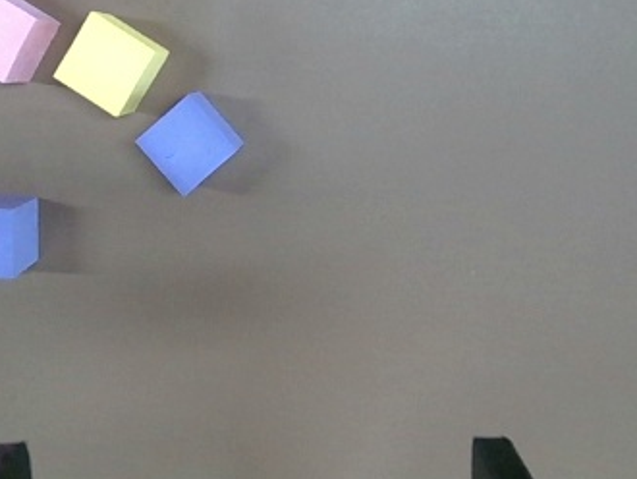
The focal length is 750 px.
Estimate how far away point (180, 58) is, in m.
0.654
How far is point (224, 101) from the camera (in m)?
0.659
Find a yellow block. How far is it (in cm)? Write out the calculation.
Position in the image: (110, 66)
Edges: (74, 41), (148, 87)
Size in pixels = sqrt((148 - 74)**2 + (87 - 41)**2) = 87 px
Real size ~ 6.8 cm
Depth = focal length * real size / size in pixels = 750 * 6.8 / 87 = 58.6 cm
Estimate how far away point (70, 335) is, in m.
0.696
